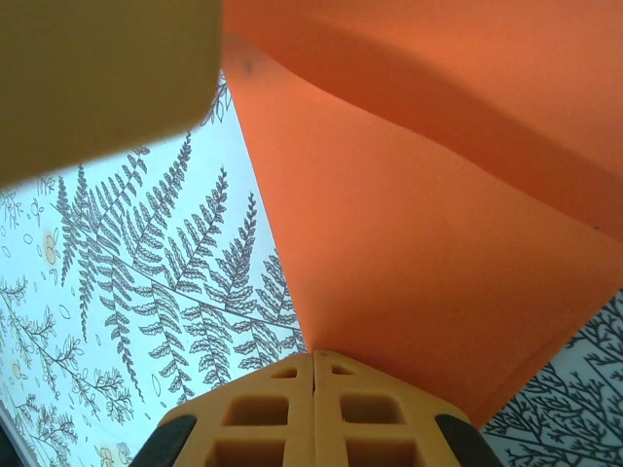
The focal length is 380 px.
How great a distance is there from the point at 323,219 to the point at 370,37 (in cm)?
3.8

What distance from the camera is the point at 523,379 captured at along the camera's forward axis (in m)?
0.069

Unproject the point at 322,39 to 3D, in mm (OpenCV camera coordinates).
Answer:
(2, -41, 81)

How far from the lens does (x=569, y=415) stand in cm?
6.6

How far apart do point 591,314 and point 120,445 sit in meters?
0.176

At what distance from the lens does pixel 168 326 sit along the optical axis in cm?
12.9

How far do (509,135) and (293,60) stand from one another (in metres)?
0.049

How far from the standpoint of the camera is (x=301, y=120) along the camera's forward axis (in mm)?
86

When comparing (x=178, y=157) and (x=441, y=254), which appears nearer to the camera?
(x=441, y=254)

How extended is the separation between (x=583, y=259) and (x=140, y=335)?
0.137 metres

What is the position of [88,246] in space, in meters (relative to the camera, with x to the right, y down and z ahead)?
(-0.091, 0.006, 0.155)

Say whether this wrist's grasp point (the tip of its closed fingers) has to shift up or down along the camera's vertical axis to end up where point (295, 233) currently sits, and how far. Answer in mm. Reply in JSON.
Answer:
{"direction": "up", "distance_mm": 34}

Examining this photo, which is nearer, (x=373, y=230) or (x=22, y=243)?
(x=373, y=230)

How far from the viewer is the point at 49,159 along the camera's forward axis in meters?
0.026

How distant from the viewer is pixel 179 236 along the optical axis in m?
0.121

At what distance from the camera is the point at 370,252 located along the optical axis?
0.081 m

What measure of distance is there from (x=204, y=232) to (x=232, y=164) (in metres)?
0.023

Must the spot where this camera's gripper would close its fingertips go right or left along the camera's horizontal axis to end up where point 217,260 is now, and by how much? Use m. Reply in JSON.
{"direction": "left", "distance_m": 0.028}

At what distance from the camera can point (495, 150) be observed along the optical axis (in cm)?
6.5

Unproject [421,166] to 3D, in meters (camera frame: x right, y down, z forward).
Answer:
(0.021, -0.012, 0.072)

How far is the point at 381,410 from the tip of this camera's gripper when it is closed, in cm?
2.4

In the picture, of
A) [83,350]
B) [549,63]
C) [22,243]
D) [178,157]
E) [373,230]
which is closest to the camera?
[549,63]

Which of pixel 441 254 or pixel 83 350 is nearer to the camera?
pixel 441 254

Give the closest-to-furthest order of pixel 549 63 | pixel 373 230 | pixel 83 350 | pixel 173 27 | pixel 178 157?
1. pixel 173 27
2. pixel 549 63
3. pixel 373 230
4. pixel 178 157
5. pixel 83 350

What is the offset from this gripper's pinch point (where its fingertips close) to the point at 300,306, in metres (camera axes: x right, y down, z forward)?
(-0.004, -0.016, 0.001)

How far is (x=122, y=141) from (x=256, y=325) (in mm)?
83

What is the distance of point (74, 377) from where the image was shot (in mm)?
177
